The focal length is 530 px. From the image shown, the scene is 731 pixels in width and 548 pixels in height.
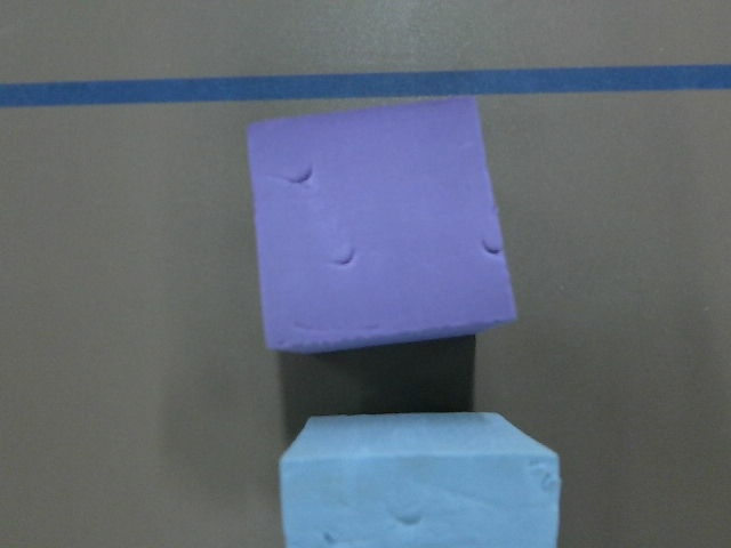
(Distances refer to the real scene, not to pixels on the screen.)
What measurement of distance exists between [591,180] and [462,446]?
0.375 feet

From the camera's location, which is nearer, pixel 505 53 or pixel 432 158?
pixel 432 158

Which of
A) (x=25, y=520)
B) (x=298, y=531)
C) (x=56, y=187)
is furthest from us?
(x=56, y=187)

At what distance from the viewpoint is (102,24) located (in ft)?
0.690

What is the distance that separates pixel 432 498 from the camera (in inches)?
4.86

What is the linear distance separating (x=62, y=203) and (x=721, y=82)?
251 millimetres

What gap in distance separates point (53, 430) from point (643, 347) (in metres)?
0.207

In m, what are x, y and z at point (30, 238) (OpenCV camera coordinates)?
(-0.125, -0.013, 0.196)

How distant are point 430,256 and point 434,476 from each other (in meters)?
0.052

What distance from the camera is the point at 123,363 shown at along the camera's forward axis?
187 millimetres

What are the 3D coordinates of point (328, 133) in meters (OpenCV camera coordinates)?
(-0.010, -0.036, 0.136)

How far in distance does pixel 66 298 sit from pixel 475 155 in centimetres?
15.4

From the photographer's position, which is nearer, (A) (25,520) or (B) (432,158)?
(B) (432,158)

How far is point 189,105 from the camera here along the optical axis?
203 millimetres

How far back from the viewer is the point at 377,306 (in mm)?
127

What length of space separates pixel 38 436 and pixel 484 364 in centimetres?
15.8

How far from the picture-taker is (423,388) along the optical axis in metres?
0.182

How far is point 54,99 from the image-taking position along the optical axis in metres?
0.206

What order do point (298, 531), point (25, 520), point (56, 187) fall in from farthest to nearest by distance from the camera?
point (56, 187)
point (25, 520)
point (298, 531)

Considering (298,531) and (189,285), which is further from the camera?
(189,285)

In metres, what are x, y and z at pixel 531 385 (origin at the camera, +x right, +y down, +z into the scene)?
(0.057, 0.039, 0.181)

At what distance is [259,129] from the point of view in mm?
137

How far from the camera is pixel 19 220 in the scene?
7.78 inches
